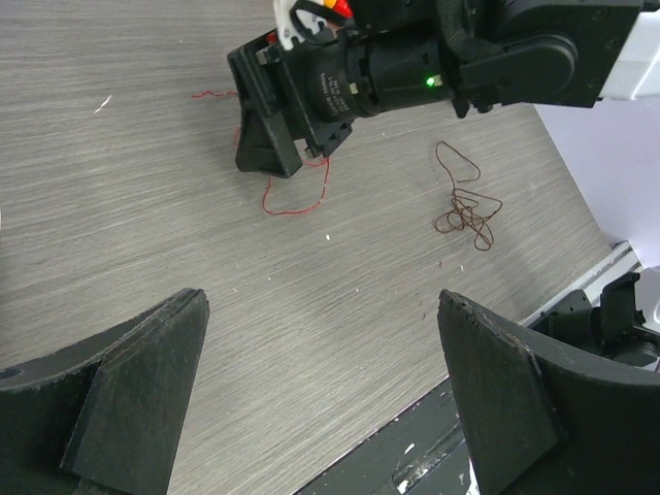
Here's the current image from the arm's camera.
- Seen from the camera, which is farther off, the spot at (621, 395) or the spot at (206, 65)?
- The spot at (206, 65).
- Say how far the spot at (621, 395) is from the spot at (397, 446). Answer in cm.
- ~36.9 centimetres.
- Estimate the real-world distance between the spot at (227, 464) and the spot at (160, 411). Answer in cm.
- ~24.4 centimetres.
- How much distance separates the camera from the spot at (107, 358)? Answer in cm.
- ~8.3 centimetres.
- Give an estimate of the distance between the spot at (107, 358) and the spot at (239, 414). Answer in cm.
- ~27.1 centimetres.
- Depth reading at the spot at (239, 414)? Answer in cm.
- ~32.9 centimetres.
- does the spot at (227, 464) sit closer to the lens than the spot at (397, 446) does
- Yes.
